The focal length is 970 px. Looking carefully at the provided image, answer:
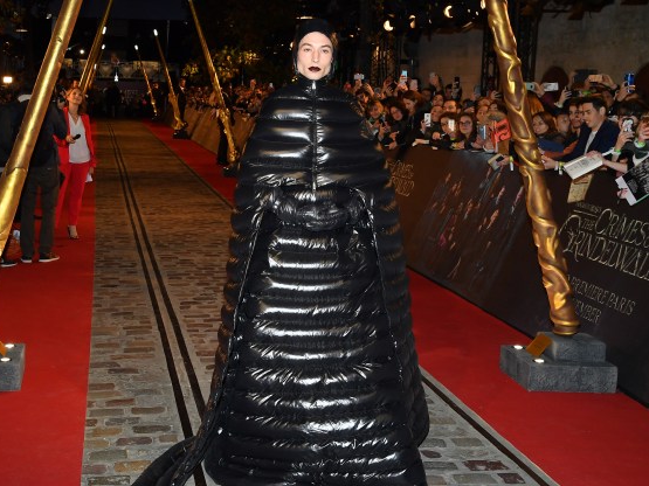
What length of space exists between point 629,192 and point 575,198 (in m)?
0.89

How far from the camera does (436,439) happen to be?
6.16 metres

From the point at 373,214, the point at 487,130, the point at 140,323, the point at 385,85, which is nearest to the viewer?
the point at 373,214

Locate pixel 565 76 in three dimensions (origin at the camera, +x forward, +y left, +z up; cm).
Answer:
(2327, -578, 400)

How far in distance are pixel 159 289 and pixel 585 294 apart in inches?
182

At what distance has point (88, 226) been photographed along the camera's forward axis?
15.0m

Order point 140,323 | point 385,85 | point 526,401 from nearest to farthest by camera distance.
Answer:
1. point 526,401
2. point 140,323
3. point 385,85

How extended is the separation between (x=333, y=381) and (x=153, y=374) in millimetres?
2689

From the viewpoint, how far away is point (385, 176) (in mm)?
5202

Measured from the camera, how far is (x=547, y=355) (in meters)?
7.36

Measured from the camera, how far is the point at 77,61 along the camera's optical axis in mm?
73333

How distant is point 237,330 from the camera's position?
5090mm

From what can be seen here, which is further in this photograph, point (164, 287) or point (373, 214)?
point (164, 287)

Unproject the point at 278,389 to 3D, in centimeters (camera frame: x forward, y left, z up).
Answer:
(505, 24, -77)

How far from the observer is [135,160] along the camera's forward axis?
90.4ft

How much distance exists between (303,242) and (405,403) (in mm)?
1043

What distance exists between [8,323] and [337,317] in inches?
192

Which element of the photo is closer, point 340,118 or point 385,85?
point 340,118

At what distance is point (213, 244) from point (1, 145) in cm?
353

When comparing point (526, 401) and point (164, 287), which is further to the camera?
point (164, 287)

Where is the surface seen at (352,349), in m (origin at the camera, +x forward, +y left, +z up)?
(5.05, -0.15, -0.56)

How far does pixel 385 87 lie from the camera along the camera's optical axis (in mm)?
19262

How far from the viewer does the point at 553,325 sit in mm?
7438
